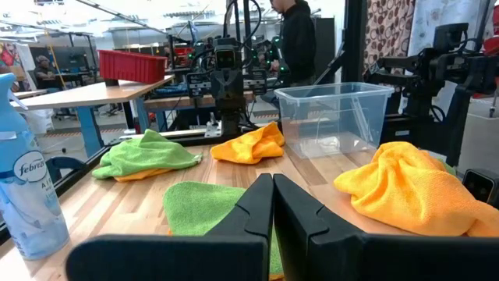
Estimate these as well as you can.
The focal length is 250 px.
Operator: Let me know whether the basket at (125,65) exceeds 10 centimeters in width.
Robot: Yes.
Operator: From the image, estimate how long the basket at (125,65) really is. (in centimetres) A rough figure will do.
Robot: 47
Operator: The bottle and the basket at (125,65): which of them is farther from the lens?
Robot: basket
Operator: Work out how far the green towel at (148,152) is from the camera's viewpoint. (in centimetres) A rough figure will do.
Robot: 59
